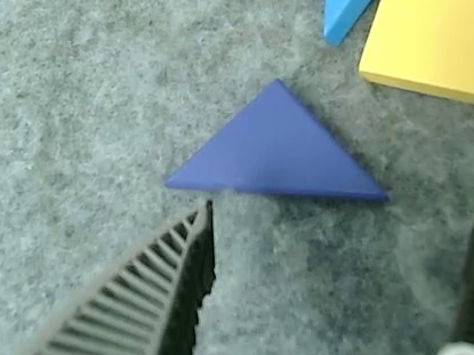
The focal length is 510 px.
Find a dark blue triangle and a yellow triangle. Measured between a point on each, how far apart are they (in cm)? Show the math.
Dark blue triangle: pixel (273, 150), depth ≈ 14.8 cm
Yellow triangle: pixel (458, 31), depth ≈ 14.6 cm
Offset in the image plane ≈ 6.2 cm
Depth offset = 14.8 - 14.6 = 0.2 cm
Straight-line distance = √(offset in the image plane² + depth offset²) = √(6.2² + 0.2²) = 6.2 cm
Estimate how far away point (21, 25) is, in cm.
21.0
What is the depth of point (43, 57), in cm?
20.0
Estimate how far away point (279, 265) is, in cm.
15.0
